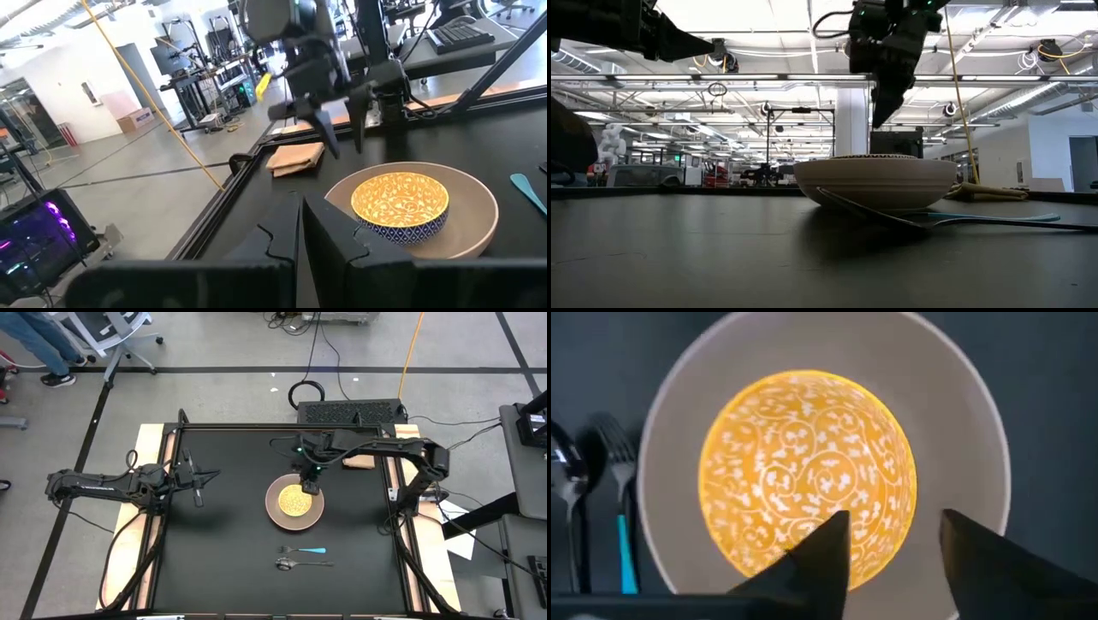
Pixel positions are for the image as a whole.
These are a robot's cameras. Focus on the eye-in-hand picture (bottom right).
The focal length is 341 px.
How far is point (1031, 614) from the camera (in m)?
0.06
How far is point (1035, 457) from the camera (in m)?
0.21
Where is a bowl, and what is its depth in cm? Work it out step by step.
Pixel: (808, 474)
Endpoints: (698, 462), (916, 490)
Size in pixels = √((916 - 698)² + (490 - 462)²) = 220 px
True size ≈ 12.0 cm
Distance = focal length × true size / size in pixels = 341 × 12.0 / 220 = 18.6 cm
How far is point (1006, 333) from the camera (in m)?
0.22
